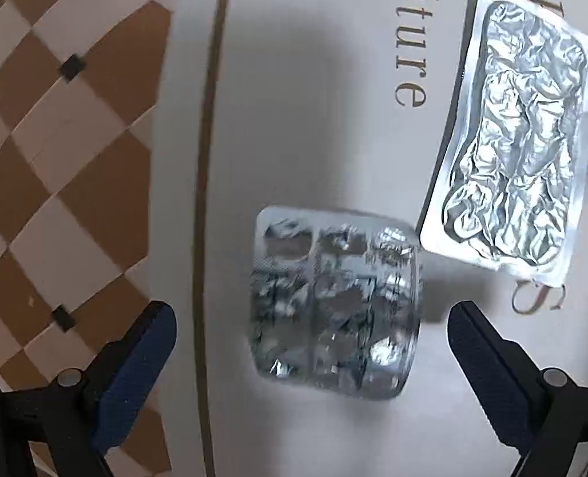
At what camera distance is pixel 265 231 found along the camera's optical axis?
3.96 inches

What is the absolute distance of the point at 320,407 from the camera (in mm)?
107

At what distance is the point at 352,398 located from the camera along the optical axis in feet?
0.347

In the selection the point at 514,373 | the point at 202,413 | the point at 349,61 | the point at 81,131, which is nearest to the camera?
the point at 514,373

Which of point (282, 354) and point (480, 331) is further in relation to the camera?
point (282, 354)

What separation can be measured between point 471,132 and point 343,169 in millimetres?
40

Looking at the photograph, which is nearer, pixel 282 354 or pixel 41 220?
pixel 282 354

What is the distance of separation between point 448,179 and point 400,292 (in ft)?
0.116

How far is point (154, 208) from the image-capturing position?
0.107 m

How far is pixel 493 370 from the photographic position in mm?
75

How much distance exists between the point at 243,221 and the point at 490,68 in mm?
89

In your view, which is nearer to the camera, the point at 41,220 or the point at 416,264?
the point at 416,264

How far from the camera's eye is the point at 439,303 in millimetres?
98

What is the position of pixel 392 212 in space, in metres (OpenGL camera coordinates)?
(0.027, 0.007, -0.095)

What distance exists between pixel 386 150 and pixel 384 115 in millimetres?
10

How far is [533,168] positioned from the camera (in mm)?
88

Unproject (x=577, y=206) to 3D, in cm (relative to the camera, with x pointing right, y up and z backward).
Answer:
(9.3, 0.8, -8.8)

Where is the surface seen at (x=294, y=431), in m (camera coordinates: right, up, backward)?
(0.000, -0.067, -0.109)

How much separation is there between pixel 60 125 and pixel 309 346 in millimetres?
427

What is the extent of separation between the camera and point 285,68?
0.308ft

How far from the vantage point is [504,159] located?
0.089 m

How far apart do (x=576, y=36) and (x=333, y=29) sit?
0.089m

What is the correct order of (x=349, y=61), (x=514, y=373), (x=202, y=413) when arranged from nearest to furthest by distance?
(x=514, y=373), (x=349, y=61), (x=202, y=413)
